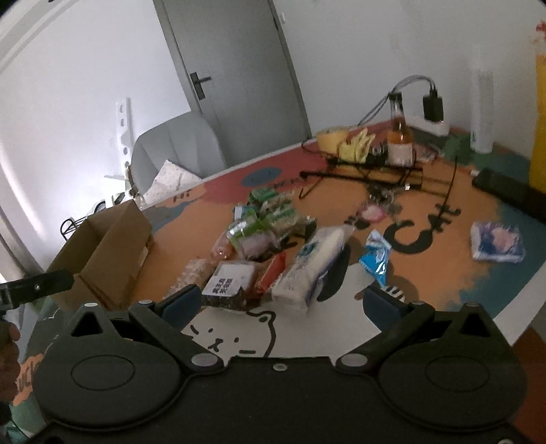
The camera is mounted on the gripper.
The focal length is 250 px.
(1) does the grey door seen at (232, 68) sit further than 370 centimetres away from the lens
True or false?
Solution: false
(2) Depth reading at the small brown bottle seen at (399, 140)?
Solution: 40.7 centimetres
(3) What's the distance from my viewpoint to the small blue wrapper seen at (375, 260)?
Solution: 25.4 centimetres
